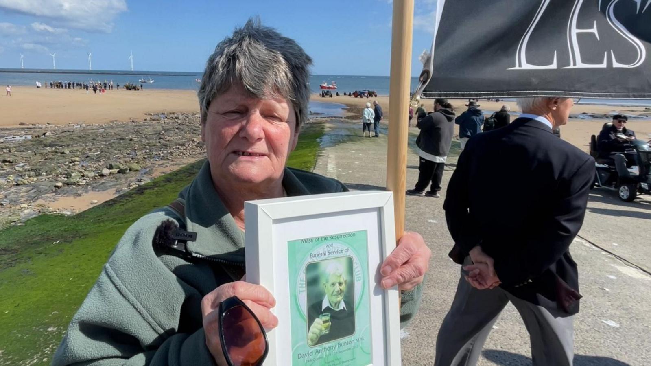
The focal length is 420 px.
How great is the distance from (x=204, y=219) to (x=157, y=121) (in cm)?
3746

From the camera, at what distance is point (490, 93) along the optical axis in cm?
221

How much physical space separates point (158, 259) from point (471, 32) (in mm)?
1809

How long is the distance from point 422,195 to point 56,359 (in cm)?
889

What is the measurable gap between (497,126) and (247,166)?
36.8ft

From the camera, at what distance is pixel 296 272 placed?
130 centimetres

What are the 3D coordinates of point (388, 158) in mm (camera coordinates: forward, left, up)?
(1525, -227, 88)

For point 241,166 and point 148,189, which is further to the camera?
point 148,189

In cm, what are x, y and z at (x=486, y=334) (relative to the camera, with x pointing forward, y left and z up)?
(315, -119, -112)

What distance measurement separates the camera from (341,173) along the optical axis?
10.9 metres

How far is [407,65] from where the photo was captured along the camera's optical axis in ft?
4.76

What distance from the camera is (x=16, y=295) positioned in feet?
17.3

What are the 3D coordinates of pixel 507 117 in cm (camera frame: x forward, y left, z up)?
(1120, -480, 172)

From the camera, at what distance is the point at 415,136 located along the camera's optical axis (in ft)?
66.0

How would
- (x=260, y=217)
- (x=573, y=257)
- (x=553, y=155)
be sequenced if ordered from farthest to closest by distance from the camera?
(x=573, y=257) > (x=553, y=155) > (x=260, y=217)

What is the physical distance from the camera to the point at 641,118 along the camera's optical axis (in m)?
42.5

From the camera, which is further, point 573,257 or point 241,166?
point 573,257

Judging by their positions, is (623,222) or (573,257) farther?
(623,222)

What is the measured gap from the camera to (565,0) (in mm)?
2137

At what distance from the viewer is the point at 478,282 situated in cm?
295

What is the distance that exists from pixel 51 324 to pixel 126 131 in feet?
89.3

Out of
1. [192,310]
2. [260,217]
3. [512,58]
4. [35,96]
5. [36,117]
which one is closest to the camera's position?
[260,217]

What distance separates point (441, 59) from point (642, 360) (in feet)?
11.7
